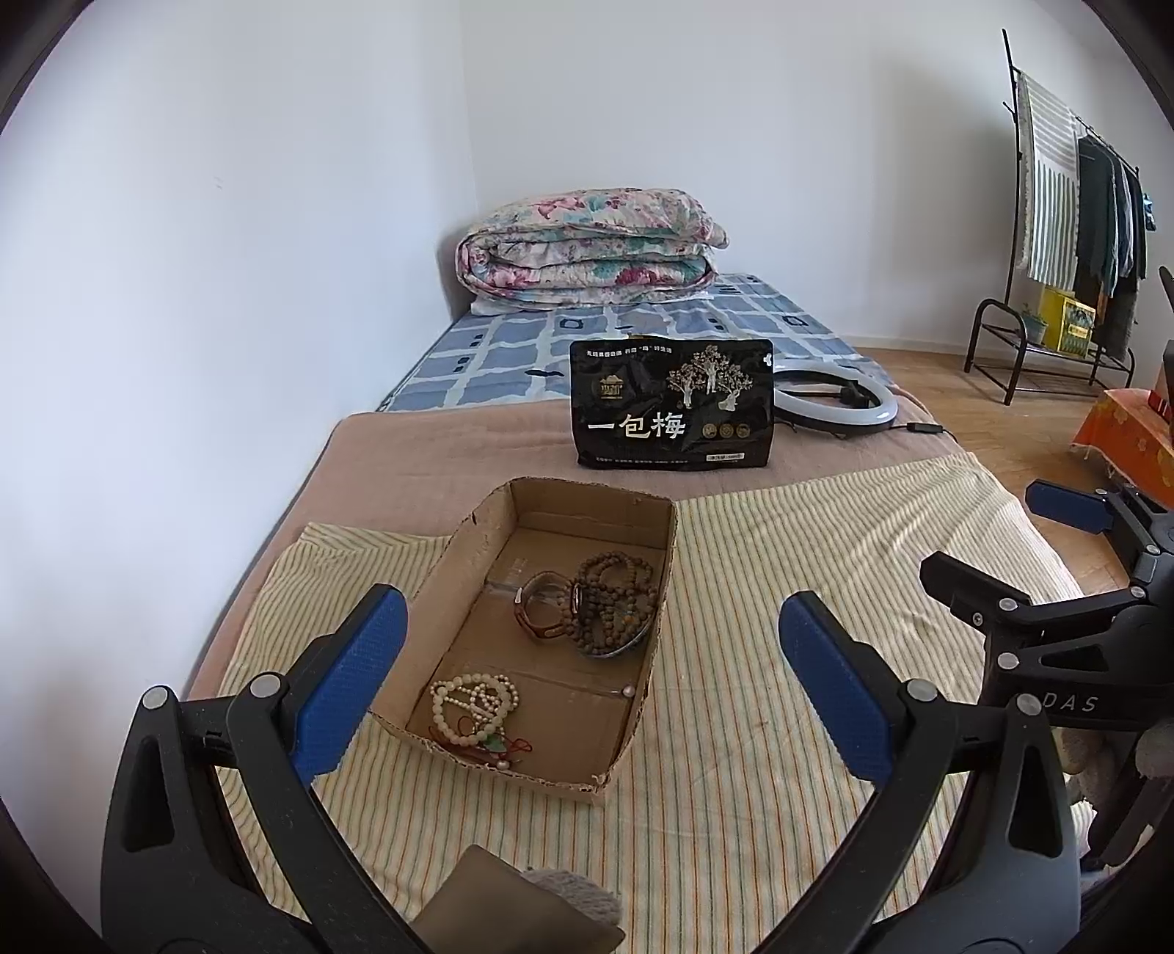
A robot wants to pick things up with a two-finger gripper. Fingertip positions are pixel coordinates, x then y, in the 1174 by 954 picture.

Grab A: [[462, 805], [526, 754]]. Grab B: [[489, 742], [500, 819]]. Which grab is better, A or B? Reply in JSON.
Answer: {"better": "A", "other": "off_balance"}

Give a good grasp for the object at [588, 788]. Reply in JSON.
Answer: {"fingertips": [[617, 713], [658, 715]]}

